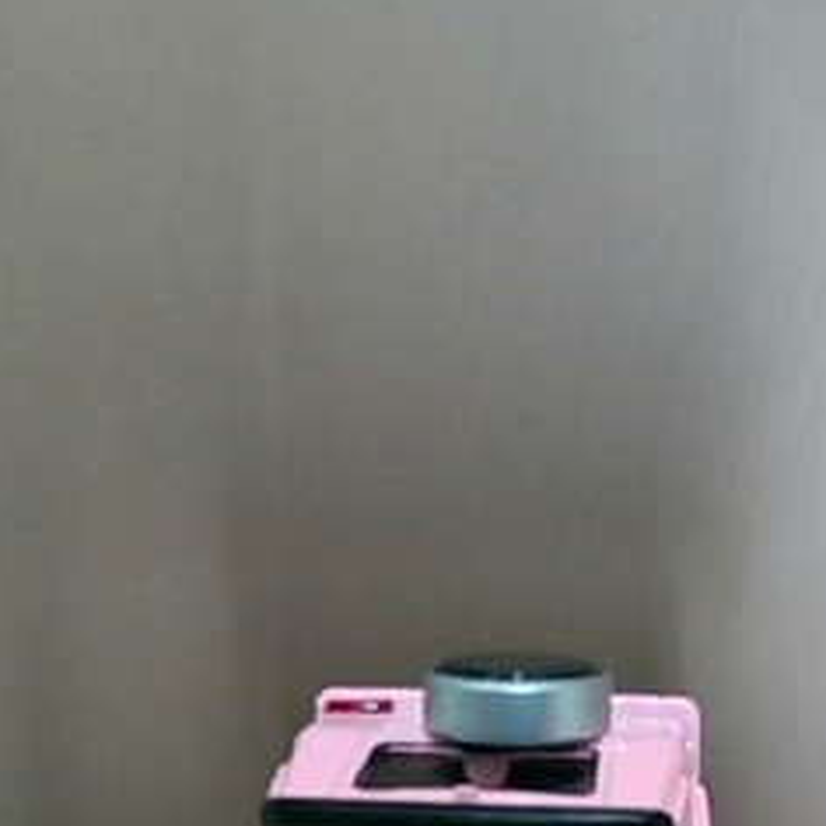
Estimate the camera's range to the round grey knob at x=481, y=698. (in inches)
Close to 5.5 inches.
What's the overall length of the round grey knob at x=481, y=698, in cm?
1.9 centimeters, roughly.
